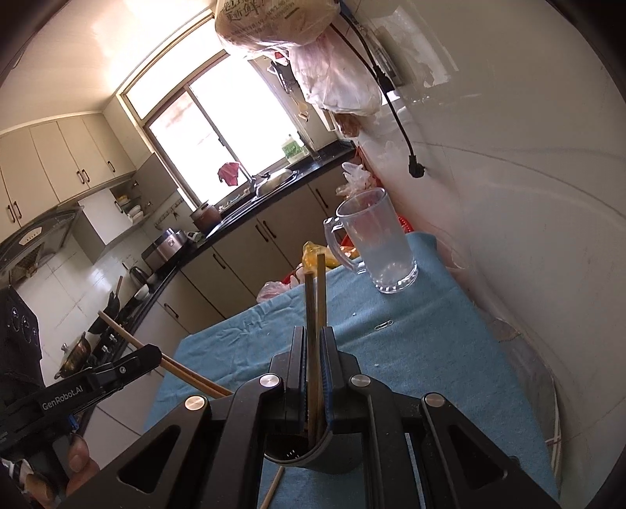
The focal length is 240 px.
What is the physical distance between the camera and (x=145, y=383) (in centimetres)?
92.2

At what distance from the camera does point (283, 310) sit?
0.489 m

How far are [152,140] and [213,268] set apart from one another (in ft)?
4.567

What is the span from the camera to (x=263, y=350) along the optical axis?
423 millimetres

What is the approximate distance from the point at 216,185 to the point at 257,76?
1.006 m

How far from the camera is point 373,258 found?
347 mm

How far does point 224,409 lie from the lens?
0.224ft

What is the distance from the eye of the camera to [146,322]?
112.2cm

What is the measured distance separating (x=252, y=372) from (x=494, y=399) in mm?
363

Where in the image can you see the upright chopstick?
(310, 305)

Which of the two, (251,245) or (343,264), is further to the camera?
(251,245)

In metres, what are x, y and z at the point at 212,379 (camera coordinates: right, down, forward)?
(-0.196, 0.221, 0.425)

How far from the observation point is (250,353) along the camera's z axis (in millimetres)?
431

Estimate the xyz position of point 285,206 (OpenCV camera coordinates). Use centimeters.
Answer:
(-13.1, -37.0, 135.1)

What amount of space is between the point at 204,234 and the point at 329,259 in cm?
136.4

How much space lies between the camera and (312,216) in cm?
138.1

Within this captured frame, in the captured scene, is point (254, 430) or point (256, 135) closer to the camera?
point (254, 430)

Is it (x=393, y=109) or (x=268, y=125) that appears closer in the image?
(x=393, y=109)
